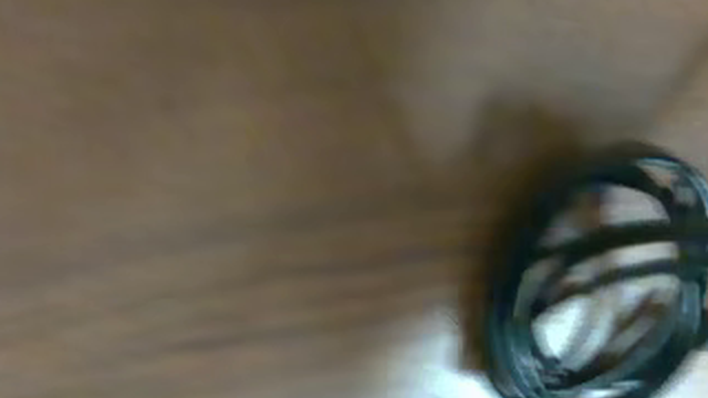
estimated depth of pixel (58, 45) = 21.5 cm.
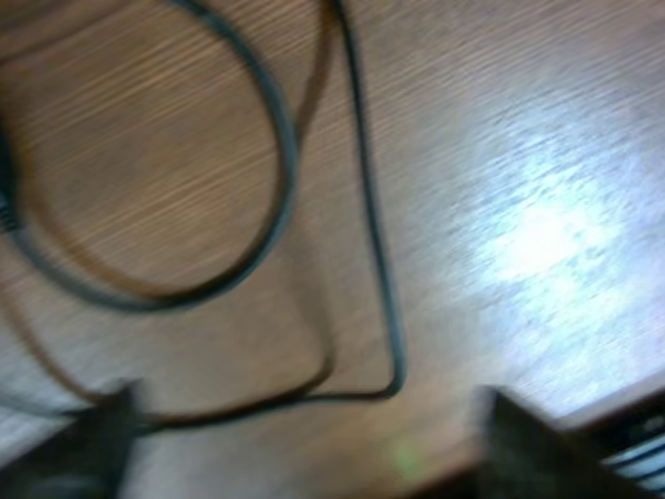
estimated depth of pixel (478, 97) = 19.7 cm.
